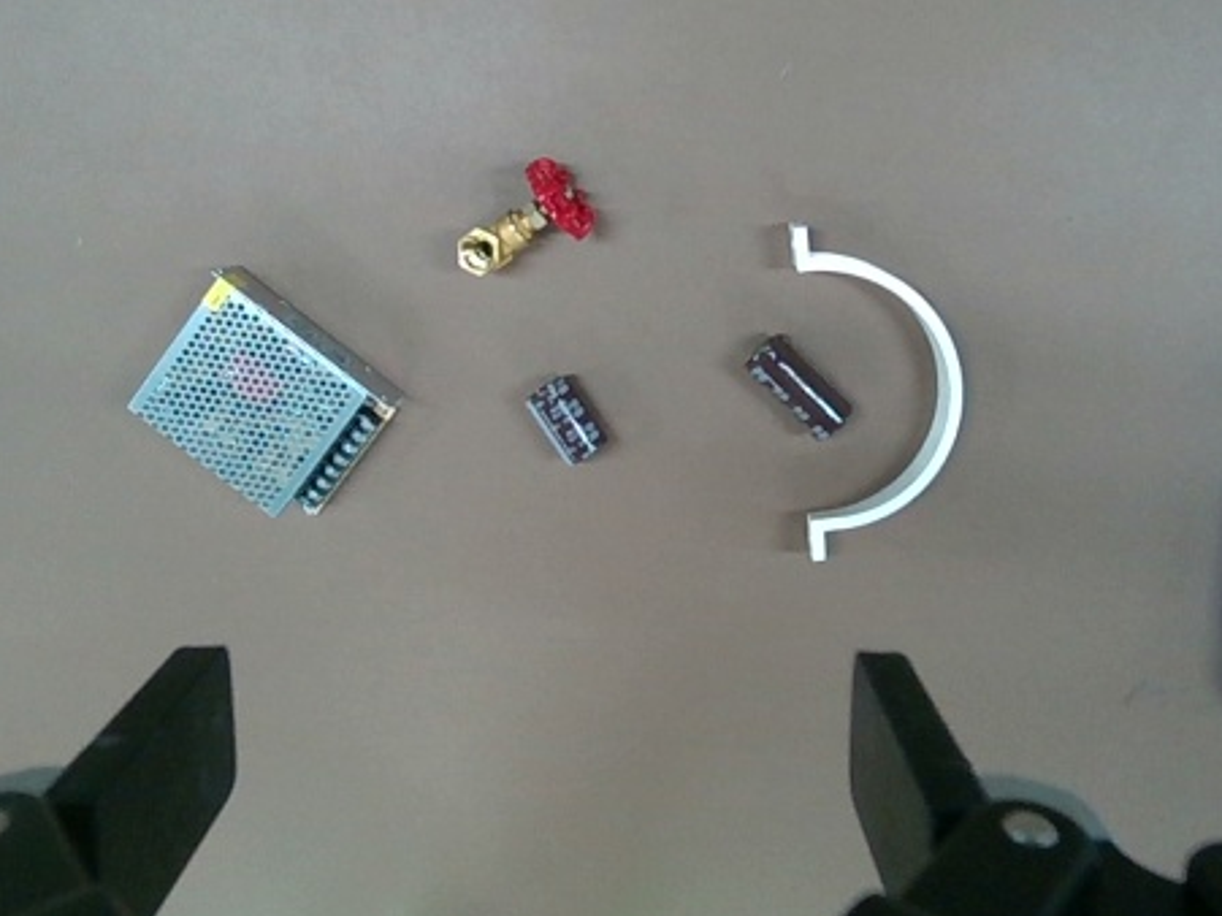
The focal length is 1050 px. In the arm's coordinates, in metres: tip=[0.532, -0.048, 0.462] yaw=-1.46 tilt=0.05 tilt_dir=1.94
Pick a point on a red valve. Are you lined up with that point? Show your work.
Red valve: at (559, 199)
Where the gripper would land: (630, 336)
Gap right in the picture ≈ -0.035 m
Gap up in the picture ≈ 0.081 m
Picture right, in the arm's axes = (cos(yaw), sin(yaw)) = (cos(-1.46), sin(-1.46)) = (0.111, -0.994)
Picture up, in the arm's axes = (-sin(yaw), cos(yaw)) = (0.994, 0.111)
Move = gap right × picture right + gap up × picture up = -0.035 × (0.111, -0.994) + 0.081 × (0.994, 0.111) = (0.077, 0.044) m
Target = tip + move = (0.532, -0.048) + (0.077, 0.044) = (0.609, -0.004) m
Distance to move = √(0.077² + 0.044²) = 0.089 m
Lined up (within 0.02 m)? 0.089 ≥ 0.02, so no
